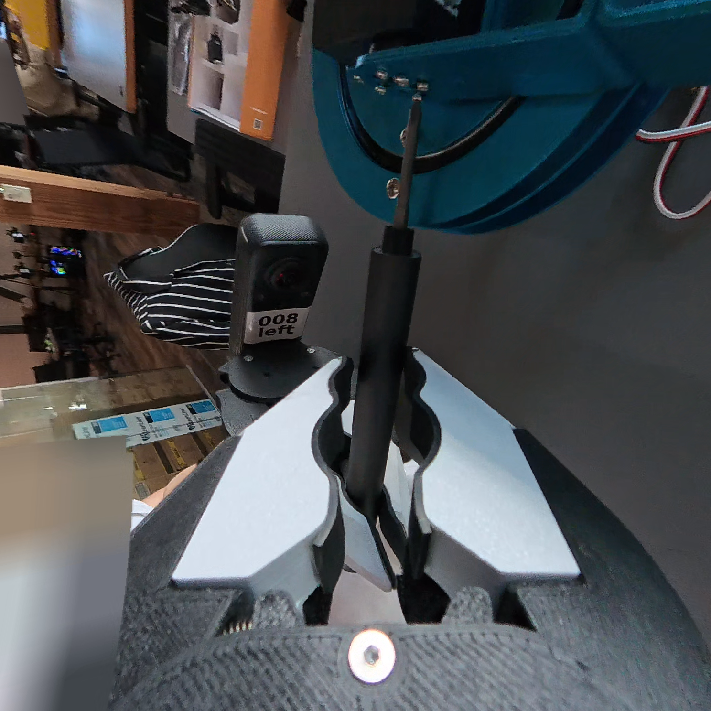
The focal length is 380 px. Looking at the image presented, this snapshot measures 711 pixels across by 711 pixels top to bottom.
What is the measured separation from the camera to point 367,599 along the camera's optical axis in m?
0.29

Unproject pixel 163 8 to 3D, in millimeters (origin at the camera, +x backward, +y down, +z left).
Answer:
(-1732, -1371, 759)

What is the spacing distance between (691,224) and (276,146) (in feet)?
3.46

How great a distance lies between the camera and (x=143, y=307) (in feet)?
3.73

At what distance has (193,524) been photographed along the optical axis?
72 millimetres

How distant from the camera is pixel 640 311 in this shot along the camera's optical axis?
14.2cm

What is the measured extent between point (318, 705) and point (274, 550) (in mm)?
26

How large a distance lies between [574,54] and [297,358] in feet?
0.66

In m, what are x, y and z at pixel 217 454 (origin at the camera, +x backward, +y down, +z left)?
(-0.089, 0.023, 0.032)

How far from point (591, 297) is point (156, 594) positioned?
17.1 centimetres

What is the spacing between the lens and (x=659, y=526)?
139 mm

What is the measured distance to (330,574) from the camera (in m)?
0.07

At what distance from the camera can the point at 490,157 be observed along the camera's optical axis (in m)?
0.11

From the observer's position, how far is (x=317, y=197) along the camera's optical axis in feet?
0.95

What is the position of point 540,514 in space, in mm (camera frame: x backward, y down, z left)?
(-69, 31, -36)

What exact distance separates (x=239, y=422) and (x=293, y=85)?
3.191 feet

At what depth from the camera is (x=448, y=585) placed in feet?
0.22

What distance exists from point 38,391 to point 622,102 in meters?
4.00
